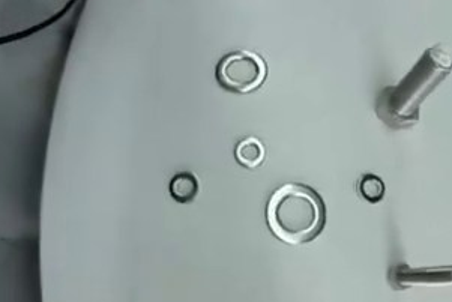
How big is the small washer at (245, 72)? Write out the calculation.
Real size ≈ 3.4 cm
Opposite edges: (216, 72), (266, 72)
Apparent size = 266 - 216 = 50 px
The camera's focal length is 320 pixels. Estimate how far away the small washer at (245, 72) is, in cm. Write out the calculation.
Depth = focal length * real size / apparent size = 320 * 3.4 / 50 = 21.8 cm
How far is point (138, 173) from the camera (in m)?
0.18
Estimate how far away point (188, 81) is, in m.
0.20
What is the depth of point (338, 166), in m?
0.20
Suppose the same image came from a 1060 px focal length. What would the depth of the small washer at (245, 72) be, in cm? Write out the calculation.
Depth = focal length * real size / apparent size = 1060 * 3.4 / 50 = 72.1 cm
